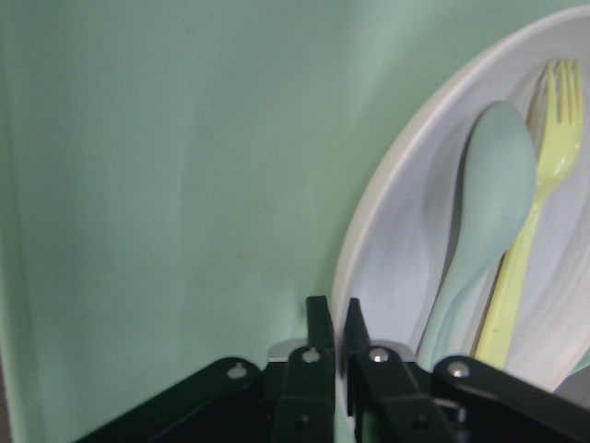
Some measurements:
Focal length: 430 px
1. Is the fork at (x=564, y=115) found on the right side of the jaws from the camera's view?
Yes.
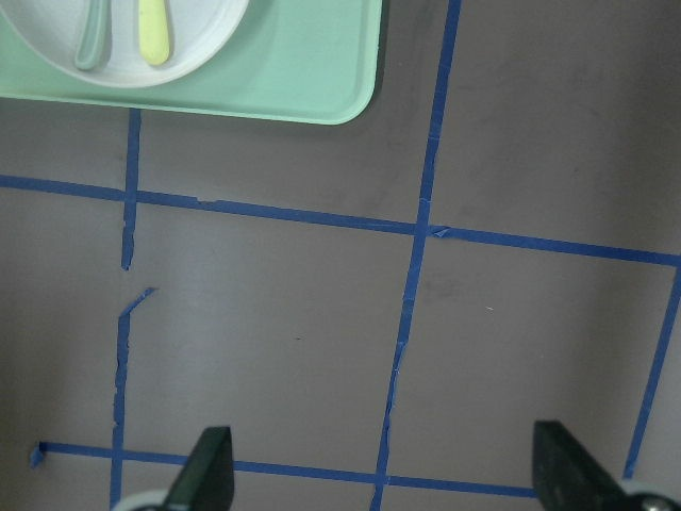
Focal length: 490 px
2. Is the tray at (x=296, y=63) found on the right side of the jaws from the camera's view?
No.
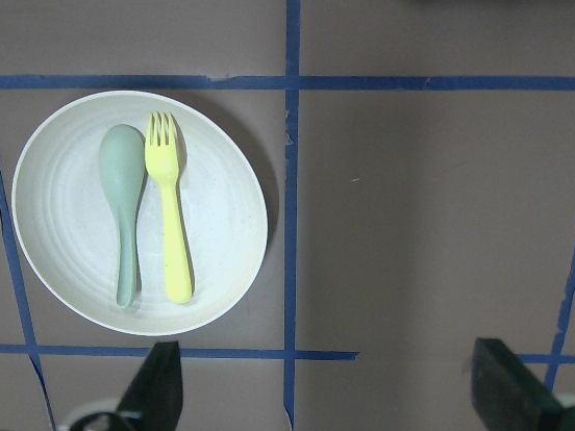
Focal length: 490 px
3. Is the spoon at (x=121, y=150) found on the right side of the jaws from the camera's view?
No.
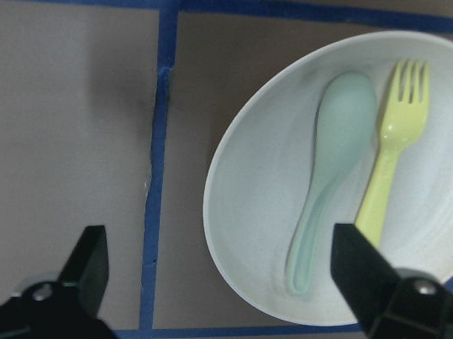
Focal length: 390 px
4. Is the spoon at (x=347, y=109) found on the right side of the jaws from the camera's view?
Yes.
